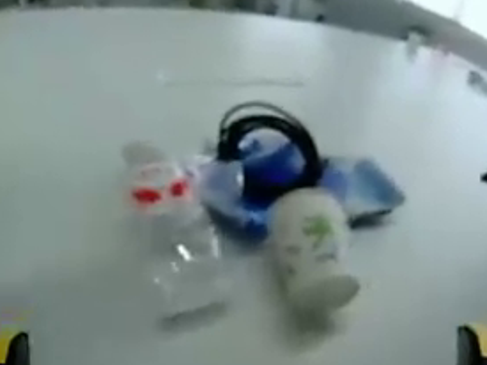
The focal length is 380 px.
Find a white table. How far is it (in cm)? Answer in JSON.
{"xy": [20, 147], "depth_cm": 37.9}
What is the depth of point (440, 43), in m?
2.381
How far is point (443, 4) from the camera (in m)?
2.287
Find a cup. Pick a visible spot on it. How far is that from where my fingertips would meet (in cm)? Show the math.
Where the fingertips would meet: at (226, 320), depth ≈ 12.4 cm
Cup: at (310, 250), depth ≈ 26.4 cm
Ahead = object depth − fingertip depth = 26.4 − 12.4 = 14.0 cm
Right of the fingertips ≈ 5.8 cm
Down from the fingertips ≈ 0.4 cm
Distance = √(ahead² + right² + down²) = √(14.0² + 5.8² + 0.4²) = 15.2 cm
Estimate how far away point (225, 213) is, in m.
0.324
